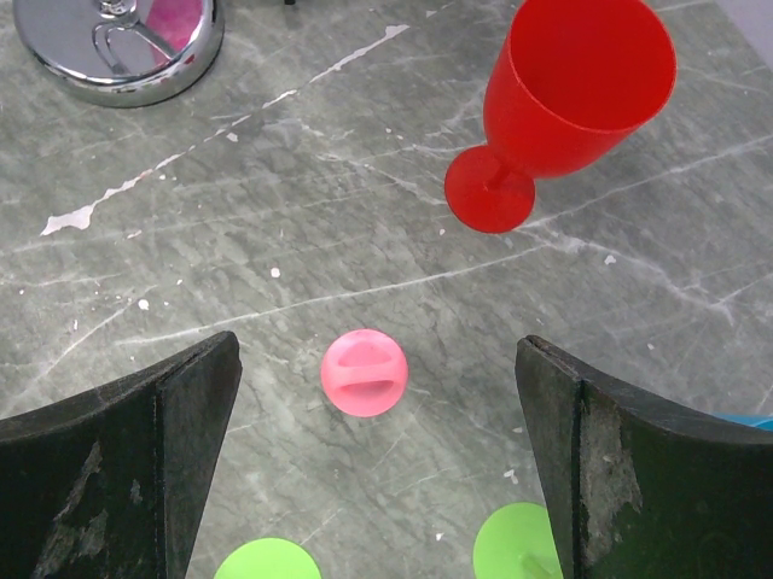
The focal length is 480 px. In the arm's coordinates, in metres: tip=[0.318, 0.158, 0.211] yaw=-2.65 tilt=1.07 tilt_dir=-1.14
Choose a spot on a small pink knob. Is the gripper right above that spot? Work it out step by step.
Small pink knob: at (364, 374)
Where the gripper would land: (370, 351)
Offset right in the picture ≈ -0.003 m
Offset up in the picture ≈ -0.011 m
Picture right, in the arm's axes = (cos(yaw), sin(yaw)) = (cos(-2.65), sin(-2.65)) = (-0.882, -0.472)
Picture up, in the arm's axes = (-sin(yaw), cos(yaw)) = (0.472, -0.882)
Move = offset right × picture right + offset up × picture up = -0.003 × (-0.882, -0.472) + (-0.011) × (0.472, -0.882) = (-0.003, 0.011) m
New position = tip + move = (0.318, 0.158) + (-0.003, 0.011) = (0.315, 0.169) m
Length of the move = √((-0.003)² + 0.011²) = 0.011 m
Lined up (within 0.02 m)? 0.011 < 0.02, so yes
